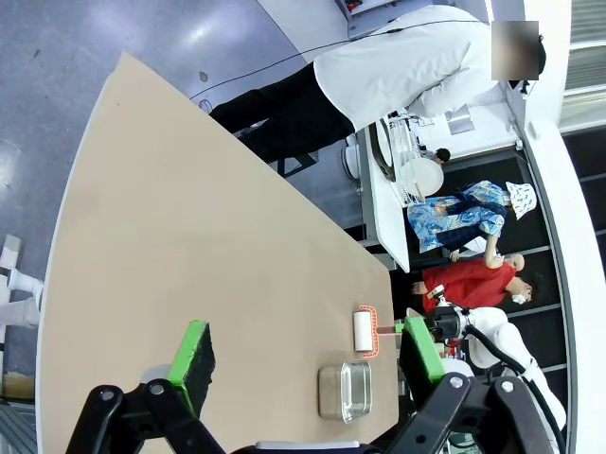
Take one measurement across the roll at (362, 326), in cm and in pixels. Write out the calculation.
Physical size ~ 10.6 cm
Endpoints: (362, 311), (364, 352)
Apparent size = sqrt((364 - 362)**2 + (352 - 311)**2) = 41 px
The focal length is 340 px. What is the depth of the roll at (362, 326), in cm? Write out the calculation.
Depth = focal length * physical size / apparent size = 340 * 10.6 / 41 = 87.9 cm
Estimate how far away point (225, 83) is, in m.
1.992
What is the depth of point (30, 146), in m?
0.869
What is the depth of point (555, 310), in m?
3.464
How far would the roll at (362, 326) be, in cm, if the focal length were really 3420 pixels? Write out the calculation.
Depth = focal length * physical size / apparent size = 3420 * 10.6 / 41 = 884.2 cm
